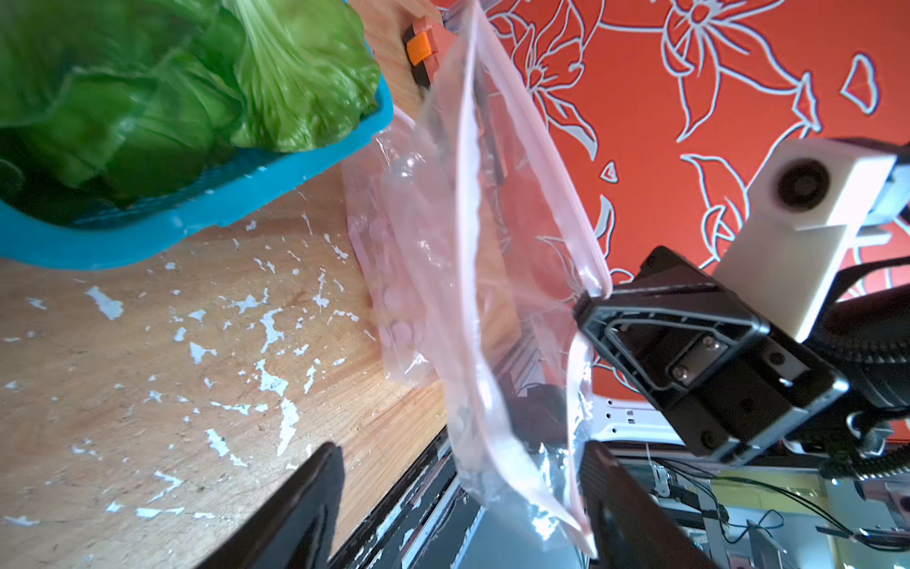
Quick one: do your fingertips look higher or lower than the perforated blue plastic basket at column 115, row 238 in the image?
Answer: lower
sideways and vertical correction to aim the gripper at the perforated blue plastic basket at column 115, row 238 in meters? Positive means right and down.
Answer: [-0.129, -0.046]
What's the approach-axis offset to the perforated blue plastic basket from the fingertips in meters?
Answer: 0.049
